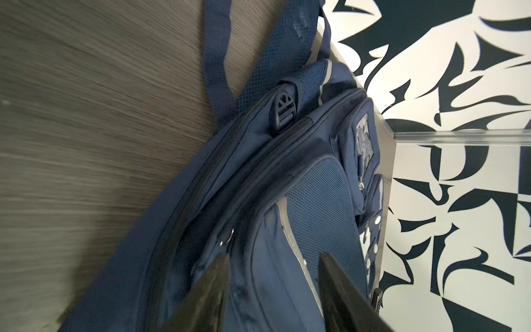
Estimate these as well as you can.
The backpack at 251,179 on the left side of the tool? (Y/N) Y
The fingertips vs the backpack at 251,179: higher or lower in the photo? lower
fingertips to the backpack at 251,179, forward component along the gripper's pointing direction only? 0.051 metres
